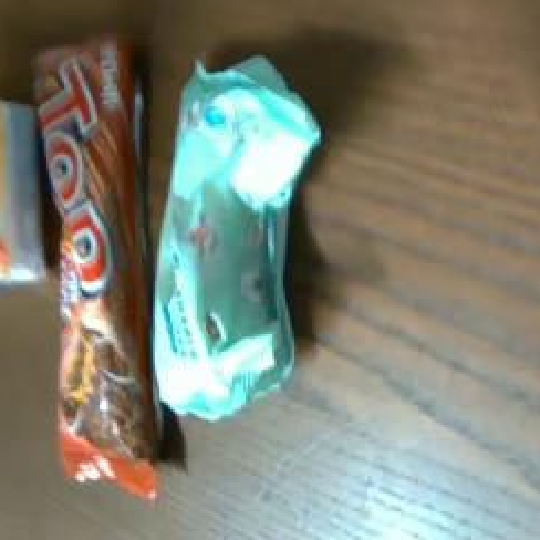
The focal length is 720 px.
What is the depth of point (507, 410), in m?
0.22
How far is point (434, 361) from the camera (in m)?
0.23
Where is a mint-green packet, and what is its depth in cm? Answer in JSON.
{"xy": [248, 133], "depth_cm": 21.4}
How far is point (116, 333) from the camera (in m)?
0.26
